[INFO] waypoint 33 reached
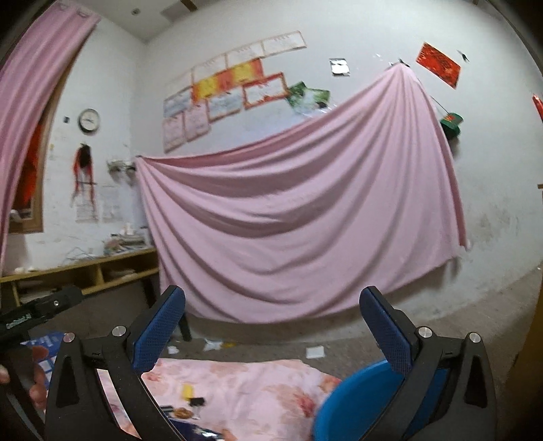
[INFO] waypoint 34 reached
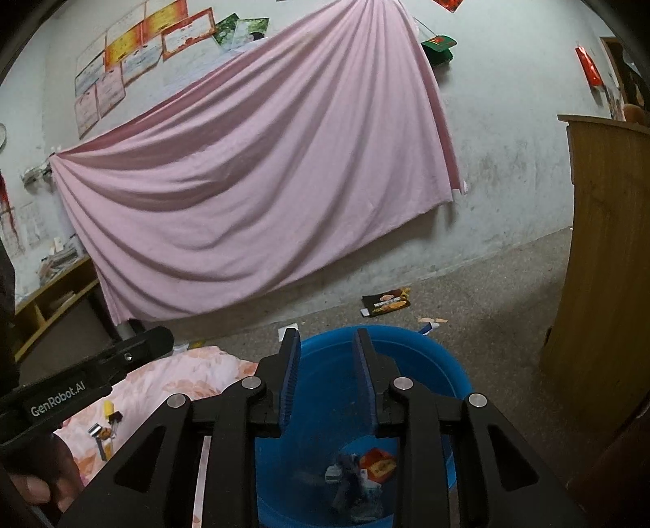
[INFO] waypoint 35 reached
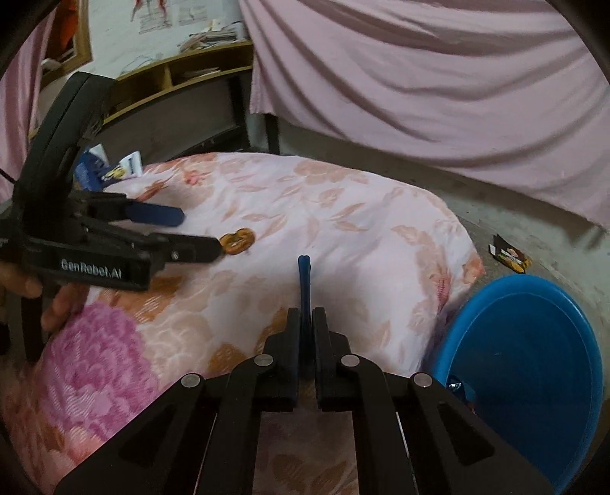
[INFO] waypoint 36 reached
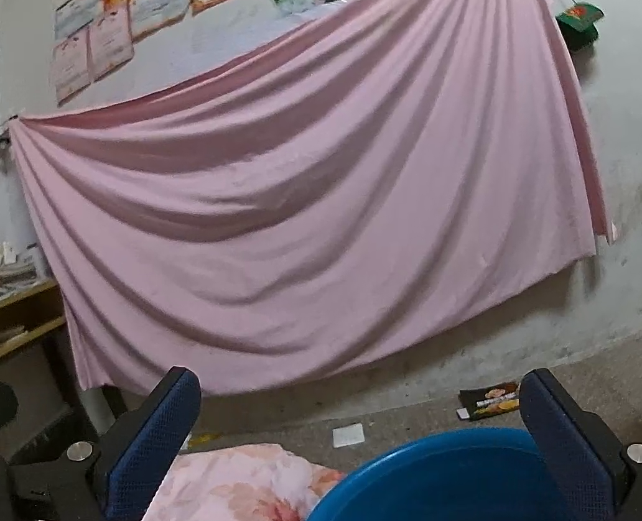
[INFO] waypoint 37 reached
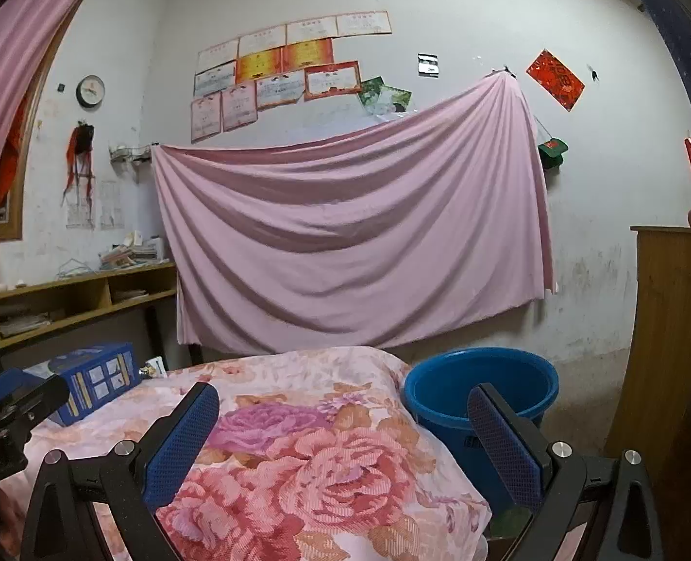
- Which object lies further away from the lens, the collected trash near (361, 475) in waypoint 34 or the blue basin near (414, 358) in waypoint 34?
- the collected trash
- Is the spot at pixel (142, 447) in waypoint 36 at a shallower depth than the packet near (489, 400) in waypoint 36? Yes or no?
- yes
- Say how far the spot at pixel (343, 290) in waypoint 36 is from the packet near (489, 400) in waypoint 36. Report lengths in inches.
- 22.5 inches
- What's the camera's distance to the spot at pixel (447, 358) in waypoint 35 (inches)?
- 5.4 inches
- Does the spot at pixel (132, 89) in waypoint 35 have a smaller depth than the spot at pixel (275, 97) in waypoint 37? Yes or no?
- yes
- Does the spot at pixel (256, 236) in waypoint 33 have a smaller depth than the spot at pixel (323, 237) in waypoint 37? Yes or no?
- yes
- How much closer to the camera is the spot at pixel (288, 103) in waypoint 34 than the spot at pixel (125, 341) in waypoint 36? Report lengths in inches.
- 13.1 inches
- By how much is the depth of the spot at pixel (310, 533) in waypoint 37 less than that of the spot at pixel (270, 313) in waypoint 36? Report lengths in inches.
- 37.0 inches
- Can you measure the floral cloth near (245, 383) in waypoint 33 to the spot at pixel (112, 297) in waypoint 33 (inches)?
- 52.3 inches
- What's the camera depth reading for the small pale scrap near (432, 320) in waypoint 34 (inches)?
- 35.8 inches
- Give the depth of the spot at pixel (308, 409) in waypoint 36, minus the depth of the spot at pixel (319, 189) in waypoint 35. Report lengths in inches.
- 39.9 inches
